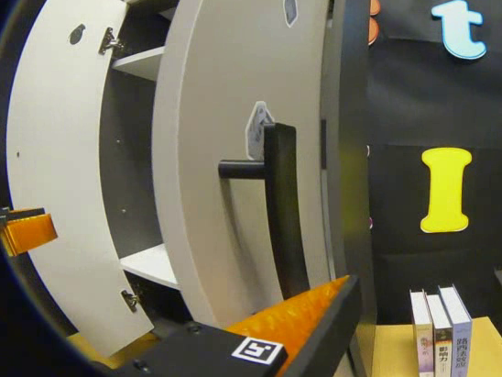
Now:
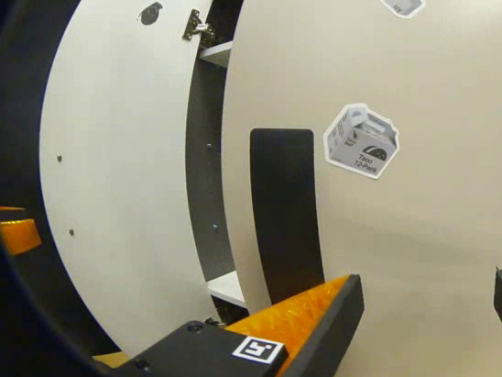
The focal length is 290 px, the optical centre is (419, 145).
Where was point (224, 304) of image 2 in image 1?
[138, 280]
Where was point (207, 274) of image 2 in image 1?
[119, 252]
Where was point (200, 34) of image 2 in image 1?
[112, 48]
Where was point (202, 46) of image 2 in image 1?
[115, 58]
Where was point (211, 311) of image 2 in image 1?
[124, 285]
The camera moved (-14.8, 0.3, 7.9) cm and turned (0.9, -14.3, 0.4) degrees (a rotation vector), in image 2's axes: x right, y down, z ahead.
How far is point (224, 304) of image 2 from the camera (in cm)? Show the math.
In image 1: (138, 280)
Lens distortion: too large to triangulate
Depth ~ 35.7 cm
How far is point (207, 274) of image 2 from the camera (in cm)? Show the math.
In image 1: (119, 252)
Lens distortion: too large to triangulate
Depth ~ 34.7 cm
